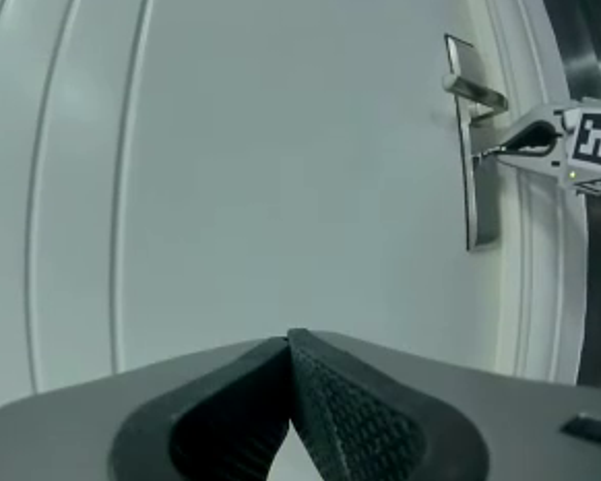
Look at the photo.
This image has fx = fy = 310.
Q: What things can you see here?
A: A pale door with a metal handle and plate, a door frame, a white and black gripper at the right, and dark textured gripper fingers at the bottom.
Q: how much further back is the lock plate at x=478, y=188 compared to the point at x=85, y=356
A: The lock plate at x=478, y=188 sits deeper in the scene than the point at x=85, y=356, by 171 mm.
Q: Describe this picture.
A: A robot gripper is reaching toward the metal plate below the handle of a pale door, seen from a camera with dark gripper fingers at the bottom of its view.
